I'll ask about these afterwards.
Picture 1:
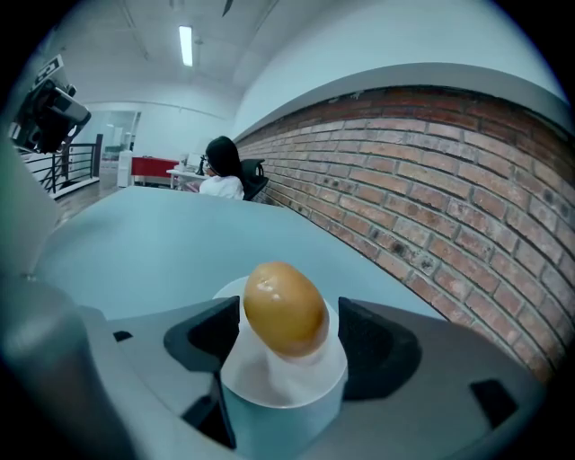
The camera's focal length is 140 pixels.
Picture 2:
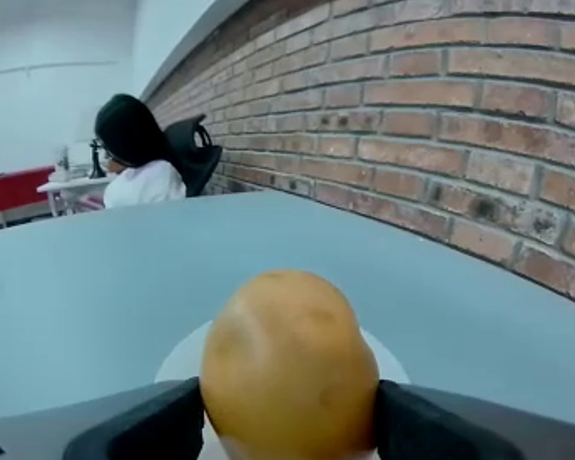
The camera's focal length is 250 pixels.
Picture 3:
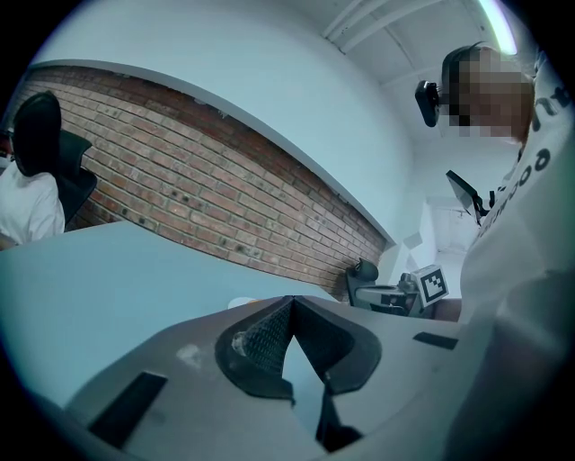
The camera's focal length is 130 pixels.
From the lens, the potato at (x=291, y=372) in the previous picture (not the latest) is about 6.6cm away.
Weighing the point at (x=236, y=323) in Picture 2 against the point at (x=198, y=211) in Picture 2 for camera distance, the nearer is the point at (x=236, y=323) in Picture 2.
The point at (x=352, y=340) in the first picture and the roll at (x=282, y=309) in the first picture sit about 4.7cm from each other.
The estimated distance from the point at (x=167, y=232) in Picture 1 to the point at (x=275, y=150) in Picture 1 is 111.0cm.
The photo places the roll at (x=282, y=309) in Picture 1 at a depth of 6.8cm.
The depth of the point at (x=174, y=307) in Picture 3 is 22.1cm.
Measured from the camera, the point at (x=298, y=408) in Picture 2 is 6.3cm away.
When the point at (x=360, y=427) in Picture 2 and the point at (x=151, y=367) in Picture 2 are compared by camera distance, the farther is the point at (x=151, y=367) in Picture 2.
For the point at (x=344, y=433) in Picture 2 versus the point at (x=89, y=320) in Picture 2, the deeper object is the point at (x=89, y=320) in Picture 2.
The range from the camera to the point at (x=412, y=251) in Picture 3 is 152.7cm.
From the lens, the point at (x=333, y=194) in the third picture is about 95.4cm away.
